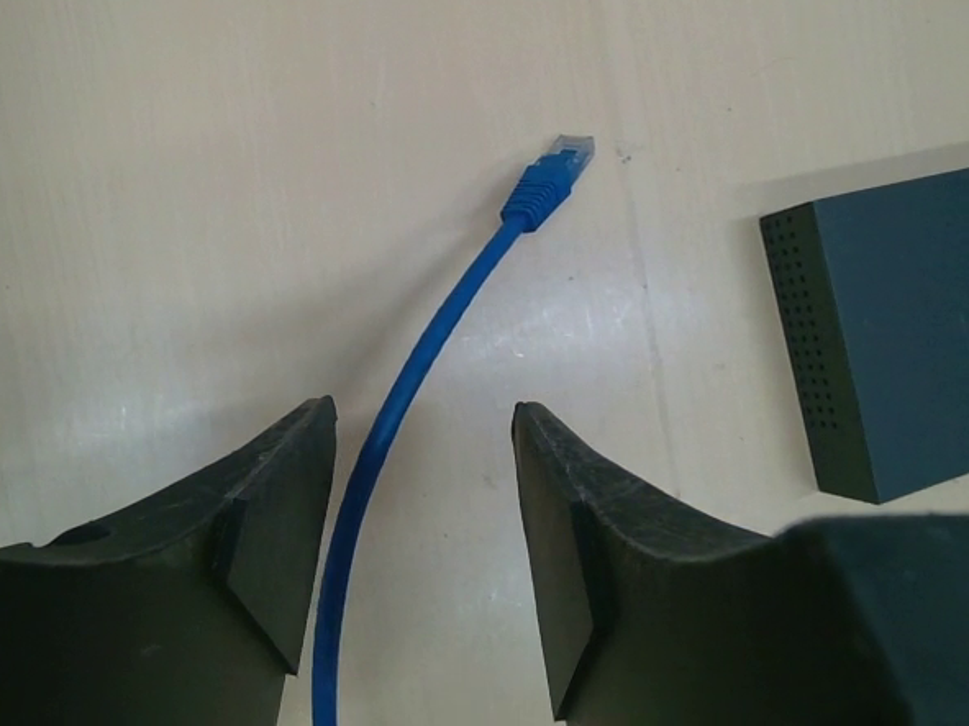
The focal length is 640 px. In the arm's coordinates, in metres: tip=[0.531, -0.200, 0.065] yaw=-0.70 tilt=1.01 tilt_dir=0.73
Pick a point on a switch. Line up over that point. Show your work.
Switch: at (887, 335)
Spot straight below the gripper: (398, 410)
Error right in the picture ≈ 0.151 m
Error up in the picture ≈ 0.021 m
Picture right, in the arm's axes = (cos(yaw), sin(yaw)) = (cos(-0.70), sin(-0.70)) = (0.765, -0.644)
Picture up, in the arm's axes = (-sin(yaw), cos(yaw)) = (0.644, 0.765)
Move = error right × picture right + error up × picture up = 0.151 × (0.765, -0.644) + 0.021 × (0.644, 0.765) = (0.129, -0.081) m
New position = tip + move = (0.531, -0.200) + (0.129, -0.081) = (0.660, -0.281) m
Length of the move = √(0.129² + (-0.081)²) = 0.152 m
Lined up already (within 0.02 m)? 0.152 ≥ 0.02, so no
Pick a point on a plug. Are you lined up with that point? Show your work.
Plug: at (568, 161)
Spot straight below the gripper: (398, 410)
Error right in the picture ≈ 0.048 m
Error up in the picture ≈ 0.073 m
Picture right, in the arm's axes = (cos(yaw), sin(yaw)) = (cos(-0.70), sin(-0.70)) = (0.765, -0.644)
Picture up, in the arm's axes = (-sin(yaw), cos(yaw)) = (0.644, 0.765)
Move = error right × picture right + error up × picture up = 0.048 × (0.765, -0.644) + 0.073 × (0.644, 0.765) = (0.084, 0.025) m
New position = tip + move = (0.531, -0.200) + (0.084, 0.025) = (0.615, -0.175) m
Length of the move = √(0.084² + 0.025²) = 0.088 m
Lined up (within 0.02 m)? 0.088 ≥ 0.02, so no
